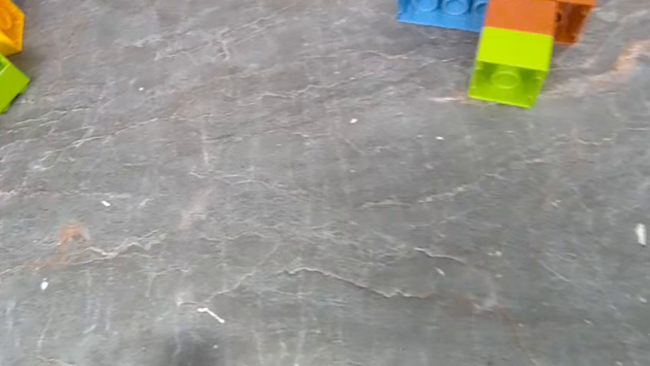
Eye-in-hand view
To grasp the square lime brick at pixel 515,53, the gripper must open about 3.2 cm.
